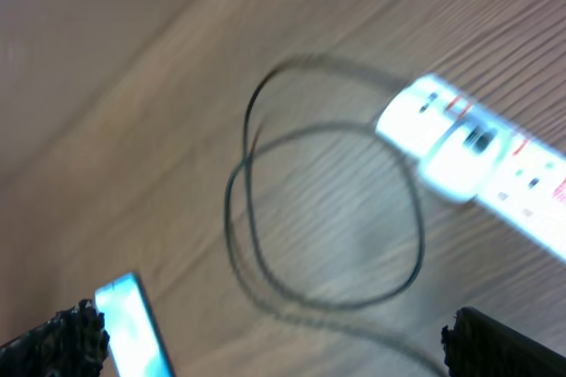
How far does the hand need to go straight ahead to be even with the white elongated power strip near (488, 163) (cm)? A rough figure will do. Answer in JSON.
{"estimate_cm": 19}
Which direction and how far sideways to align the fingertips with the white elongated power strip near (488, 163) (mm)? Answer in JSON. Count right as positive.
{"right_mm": 157}
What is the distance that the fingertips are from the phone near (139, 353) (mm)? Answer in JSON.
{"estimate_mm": 413}
